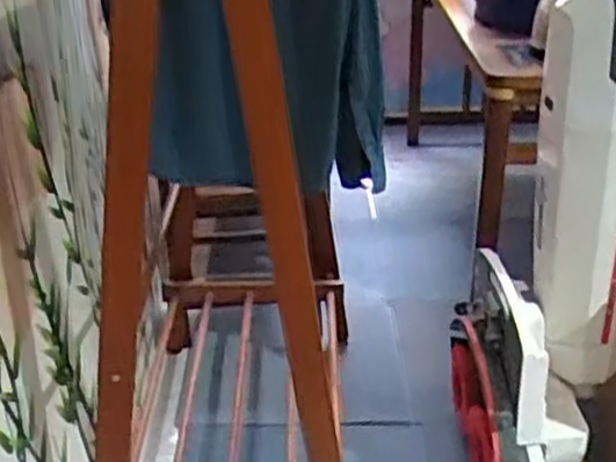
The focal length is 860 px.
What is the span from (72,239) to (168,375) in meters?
0.821

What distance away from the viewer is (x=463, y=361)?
2.026 metres

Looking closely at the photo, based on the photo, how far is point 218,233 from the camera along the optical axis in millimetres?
2599

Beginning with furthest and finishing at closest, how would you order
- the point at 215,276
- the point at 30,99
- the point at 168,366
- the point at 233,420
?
the point at 215,276 > the point at 168,366 > the point at 233,420 > the point at 30,99

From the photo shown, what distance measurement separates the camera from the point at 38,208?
127.3 centimetres

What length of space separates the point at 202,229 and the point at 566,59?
1.341m

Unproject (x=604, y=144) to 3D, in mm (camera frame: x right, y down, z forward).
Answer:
(509, -148, 1464)

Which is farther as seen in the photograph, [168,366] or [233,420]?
[168,366]

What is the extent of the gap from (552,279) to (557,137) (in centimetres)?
27.7

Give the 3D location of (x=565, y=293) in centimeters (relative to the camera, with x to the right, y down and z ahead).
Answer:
(48.5, 11.7, 161.3)

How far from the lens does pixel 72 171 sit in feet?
4.560

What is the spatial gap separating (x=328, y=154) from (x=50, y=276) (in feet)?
1.951

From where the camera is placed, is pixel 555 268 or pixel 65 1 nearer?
pixel 65 1

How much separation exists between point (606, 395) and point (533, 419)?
0.900 ft

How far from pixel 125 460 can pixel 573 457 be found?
85.9 cm

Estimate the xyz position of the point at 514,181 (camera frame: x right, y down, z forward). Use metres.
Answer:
(0.473, -0.113, 1.960)

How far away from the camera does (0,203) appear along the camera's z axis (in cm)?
118.0

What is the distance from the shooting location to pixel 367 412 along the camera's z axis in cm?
196.1

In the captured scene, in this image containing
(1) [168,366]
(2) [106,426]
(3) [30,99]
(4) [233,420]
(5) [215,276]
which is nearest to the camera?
(3) [30,99]

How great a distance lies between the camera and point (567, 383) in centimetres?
170.0

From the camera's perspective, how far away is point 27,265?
4.153 feet

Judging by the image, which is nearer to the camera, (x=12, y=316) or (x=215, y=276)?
(x=12, y=316)

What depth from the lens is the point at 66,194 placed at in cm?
135.0
